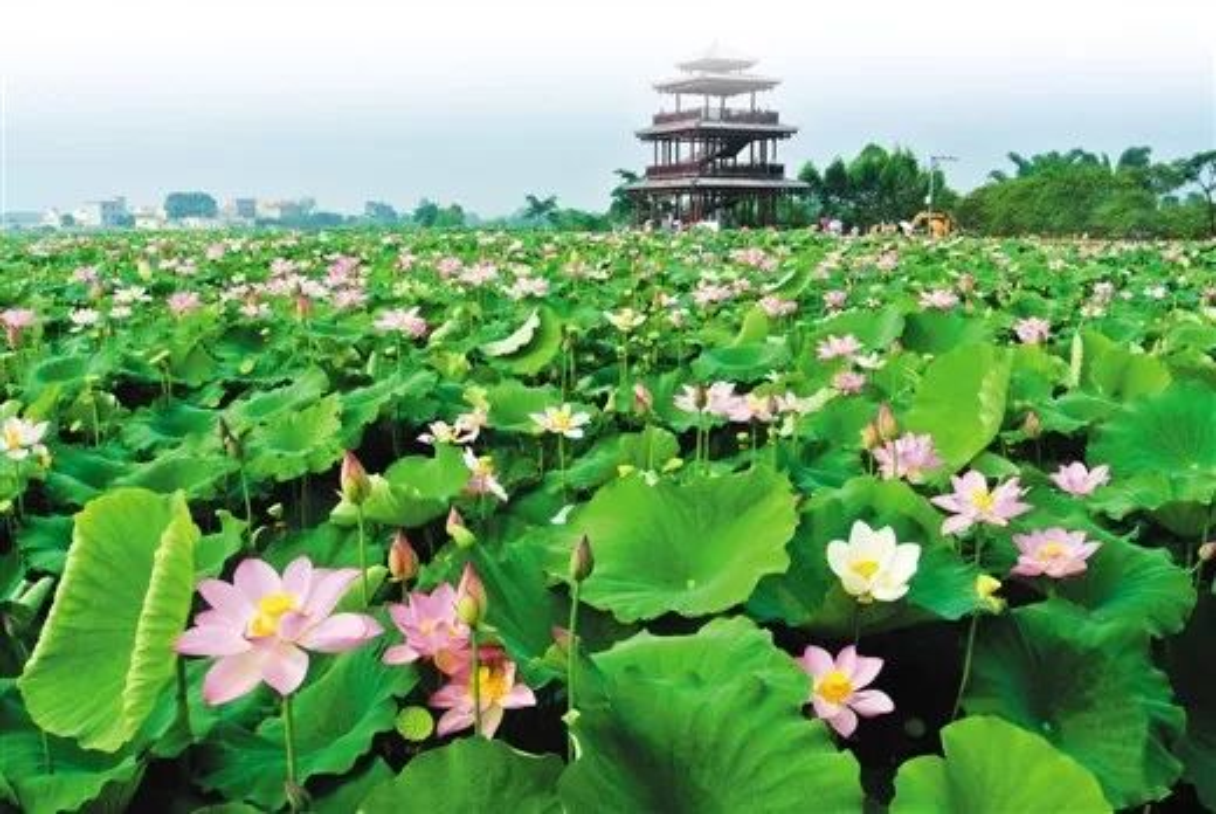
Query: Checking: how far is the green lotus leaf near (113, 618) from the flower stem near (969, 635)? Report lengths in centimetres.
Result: 147 cm
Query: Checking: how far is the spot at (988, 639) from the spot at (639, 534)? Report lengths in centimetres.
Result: 63 cm
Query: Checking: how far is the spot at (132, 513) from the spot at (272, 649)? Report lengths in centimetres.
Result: 35 cm
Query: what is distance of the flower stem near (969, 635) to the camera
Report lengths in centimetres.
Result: 317 cm
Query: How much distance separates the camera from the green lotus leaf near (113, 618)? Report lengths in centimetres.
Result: 315 cm
